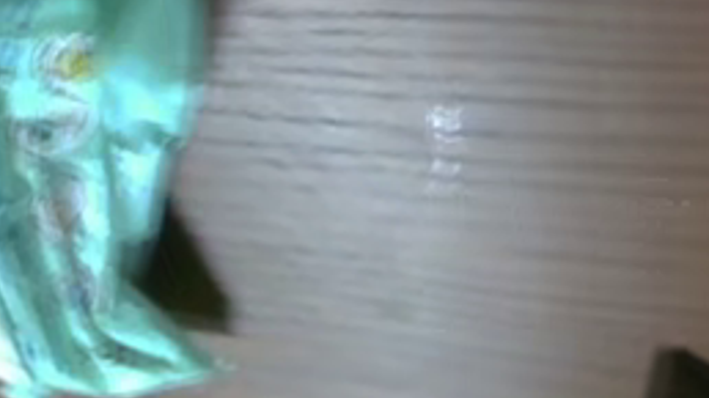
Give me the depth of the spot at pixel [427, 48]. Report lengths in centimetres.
Roughly 13.7 cm.
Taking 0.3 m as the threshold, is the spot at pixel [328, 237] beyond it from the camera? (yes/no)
no
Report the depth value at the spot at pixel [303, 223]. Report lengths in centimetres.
Somewhere near 16.5 cm.
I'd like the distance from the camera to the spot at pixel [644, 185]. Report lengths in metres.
0.150 m from the camera.
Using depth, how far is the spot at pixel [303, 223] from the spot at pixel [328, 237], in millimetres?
About 5 mm apart.
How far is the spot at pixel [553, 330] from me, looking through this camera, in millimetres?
Maybe 176 mm.
